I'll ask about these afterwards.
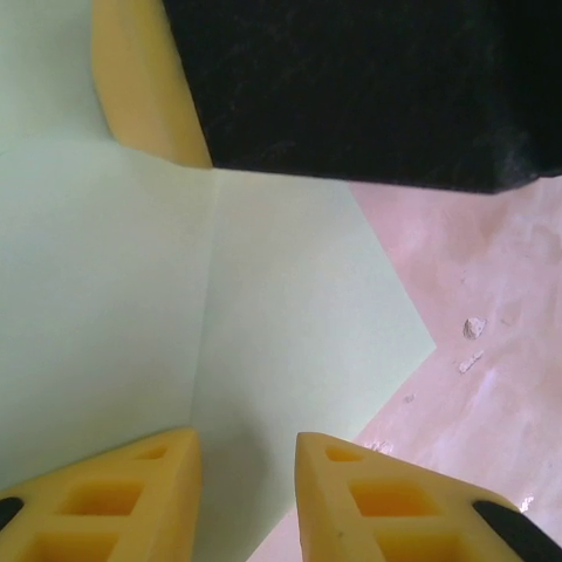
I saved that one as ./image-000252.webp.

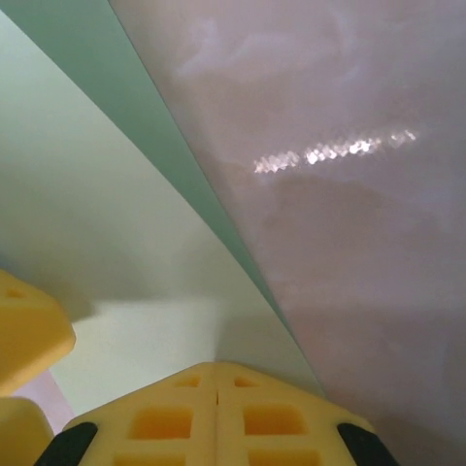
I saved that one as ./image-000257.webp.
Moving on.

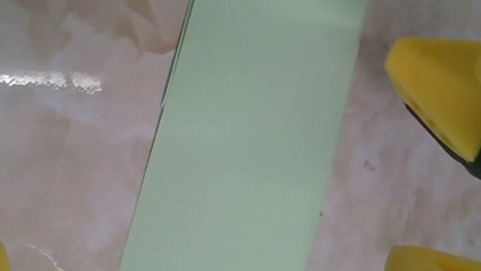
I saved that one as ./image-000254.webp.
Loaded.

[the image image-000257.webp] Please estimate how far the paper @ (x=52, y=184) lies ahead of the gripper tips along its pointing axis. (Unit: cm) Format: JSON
{"answer_cm": 2.9}

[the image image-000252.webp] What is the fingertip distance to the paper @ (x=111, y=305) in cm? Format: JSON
{"answer_cm": 4.0}

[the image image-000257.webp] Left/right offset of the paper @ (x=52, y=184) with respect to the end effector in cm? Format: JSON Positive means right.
{"right_cm": -4.5}

